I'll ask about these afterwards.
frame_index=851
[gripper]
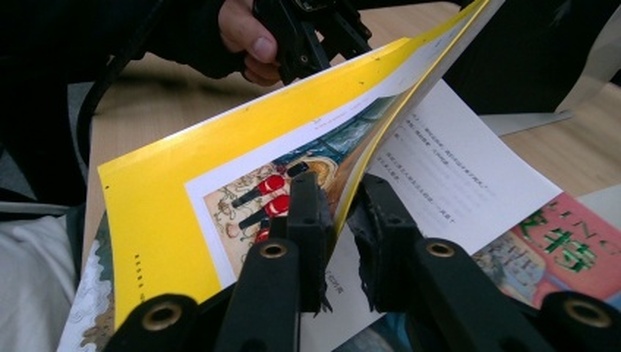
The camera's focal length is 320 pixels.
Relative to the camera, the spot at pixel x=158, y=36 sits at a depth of 0.29 m.
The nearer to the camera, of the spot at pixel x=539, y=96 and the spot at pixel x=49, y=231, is the spot at pixel x=49, y=231.
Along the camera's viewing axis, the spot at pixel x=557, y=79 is 0.32 m out.
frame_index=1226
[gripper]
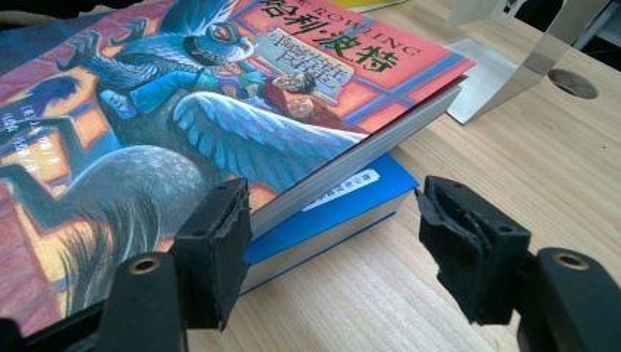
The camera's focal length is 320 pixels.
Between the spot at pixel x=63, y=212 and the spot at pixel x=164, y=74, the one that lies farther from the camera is the spot at pixel x=164, y=74.
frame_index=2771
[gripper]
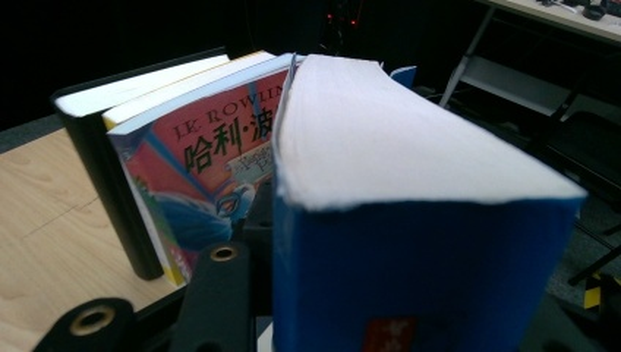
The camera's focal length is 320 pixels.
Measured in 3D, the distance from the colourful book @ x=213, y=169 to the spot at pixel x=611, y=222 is 1.92 m.
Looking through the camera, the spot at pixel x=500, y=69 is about 1.63 m away.
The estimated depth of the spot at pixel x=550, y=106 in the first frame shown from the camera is 0.35 m.
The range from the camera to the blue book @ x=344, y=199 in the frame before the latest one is 0.15 m.
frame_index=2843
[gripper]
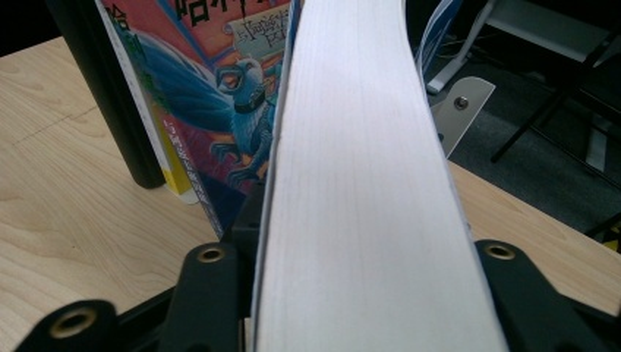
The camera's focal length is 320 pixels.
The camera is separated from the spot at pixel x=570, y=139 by 1.48 m.
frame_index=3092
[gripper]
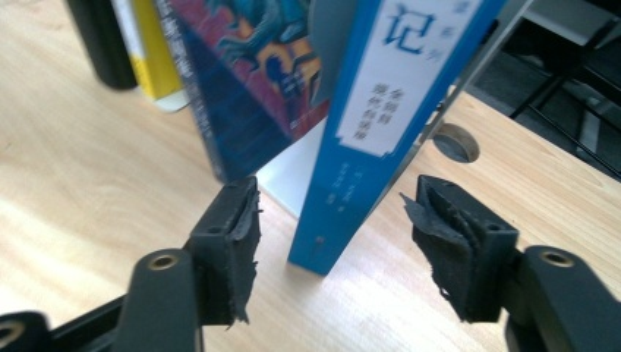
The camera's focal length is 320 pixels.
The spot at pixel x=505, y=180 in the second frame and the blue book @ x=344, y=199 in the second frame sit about 0.14 m from each other.
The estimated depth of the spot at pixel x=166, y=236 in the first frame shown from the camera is 0.15 m.
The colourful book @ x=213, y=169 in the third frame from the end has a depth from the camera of 0.23 m.
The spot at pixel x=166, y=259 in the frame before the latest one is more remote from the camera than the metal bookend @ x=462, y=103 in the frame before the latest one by 0.05 m.
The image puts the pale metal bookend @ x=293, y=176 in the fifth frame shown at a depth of 0.24 m.
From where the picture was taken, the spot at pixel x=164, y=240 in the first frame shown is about 0.15 m away.
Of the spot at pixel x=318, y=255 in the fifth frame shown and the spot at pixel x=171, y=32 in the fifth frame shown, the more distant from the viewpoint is the spot at pixel x=318, y=255 in the fifth frame shown.
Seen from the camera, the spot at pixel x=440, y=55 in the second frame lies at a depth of 0.18 m.
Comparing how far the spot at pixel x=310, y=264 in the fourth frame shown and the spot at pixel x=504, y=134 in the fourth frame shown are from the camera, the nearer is the spot at pixel x=310, y=264 in the fourth frame shown.
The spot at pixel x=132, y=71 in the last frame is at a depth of 0.25 m.
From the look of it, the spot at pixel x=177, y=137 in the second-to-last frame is 0.20 m from the camera.
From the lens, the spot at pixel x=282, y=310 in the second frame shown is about 0.15 m away.
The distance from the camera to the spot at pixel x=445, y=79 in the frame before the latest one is 1.65 m.
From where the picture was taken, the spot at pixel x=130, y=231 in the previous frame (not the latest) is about 0.29 m away.
